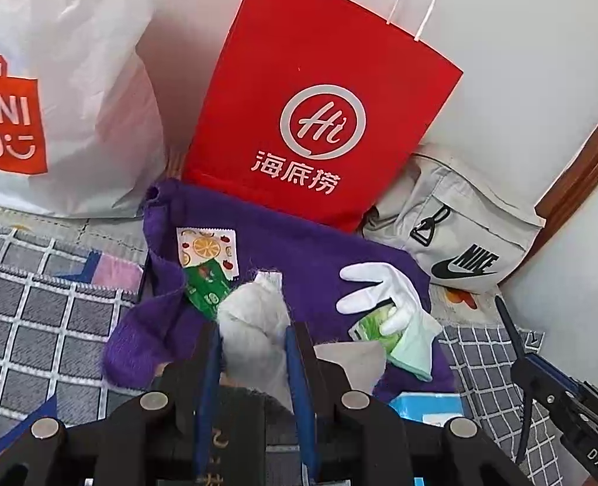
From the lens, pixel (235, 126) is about 33.2 cm away.
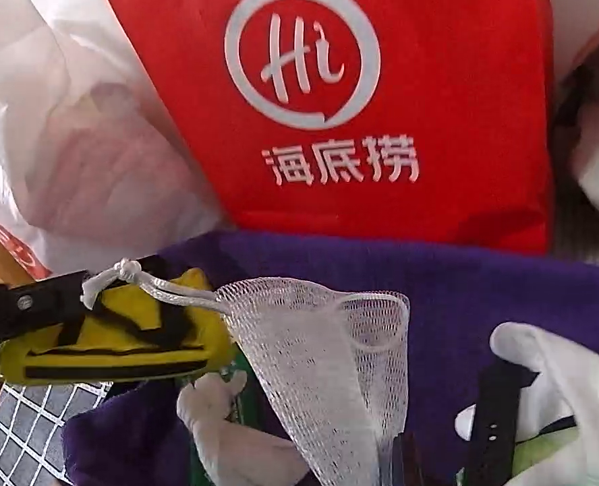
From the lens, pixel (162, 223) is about 31.6 cm away.
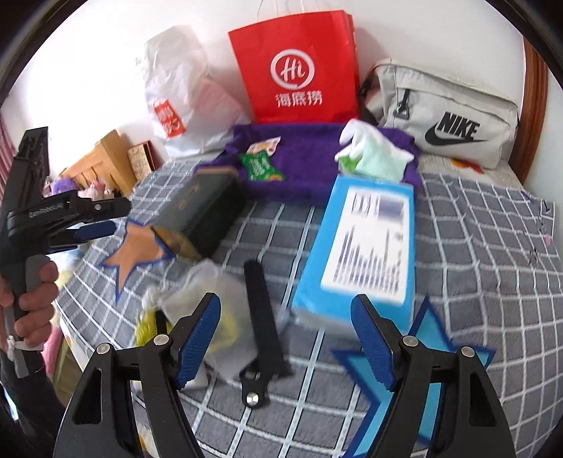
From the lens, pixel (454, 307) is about 16.2 cm away.
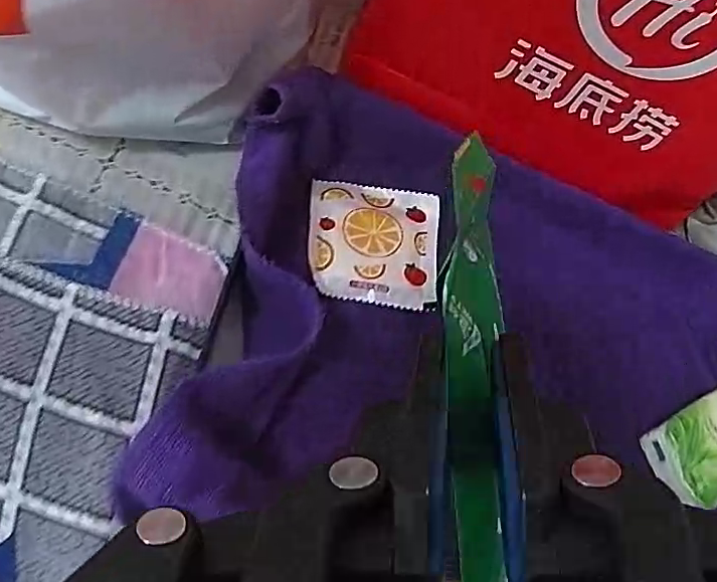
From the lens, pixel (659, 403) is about 31.4 cm away.
